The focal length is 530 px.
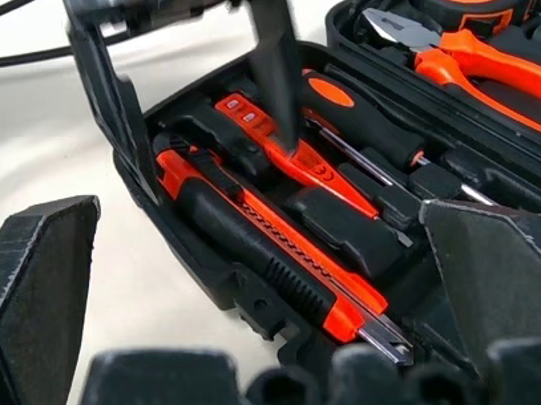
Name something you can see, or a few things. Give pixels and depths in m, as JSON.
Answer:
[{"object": "slim orange tester screwdriver", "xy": [283, 154], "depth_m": 0.257}]

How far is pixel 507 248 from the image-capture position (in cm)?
7.8

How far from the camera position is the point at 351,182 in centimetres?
24.8

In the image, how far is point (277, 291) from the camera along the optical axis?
0.210m

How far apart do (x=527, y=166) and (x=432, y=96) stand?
0.186 feet

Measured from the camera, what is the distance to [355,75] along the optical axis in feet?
0.943

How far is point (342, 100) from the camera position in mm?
272

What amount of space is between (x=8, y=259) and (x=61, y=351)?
17 millimetres

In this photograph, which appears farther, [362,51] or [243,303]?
[362,51]

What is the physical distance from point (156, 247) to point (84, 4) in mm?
114

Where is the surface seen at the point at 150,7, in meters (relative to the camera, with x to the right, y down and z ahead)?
(-0.045, -0.074, 0.197)

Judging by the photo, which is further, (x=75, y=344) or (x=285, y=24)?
(x=285, y=24)

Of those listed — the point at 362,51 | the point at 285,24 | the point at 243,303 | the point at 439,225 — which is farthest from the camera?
the point at 362,51

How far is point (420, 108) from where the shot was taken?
264 mm

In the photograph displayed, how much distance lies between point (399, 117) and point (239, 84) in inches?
3.41

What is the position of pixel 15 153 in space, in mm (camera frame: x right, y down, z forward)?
(-145, -28, 291)

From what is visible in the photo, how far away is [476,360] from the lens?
0.086m

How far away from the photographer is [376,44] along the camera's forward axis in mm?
313
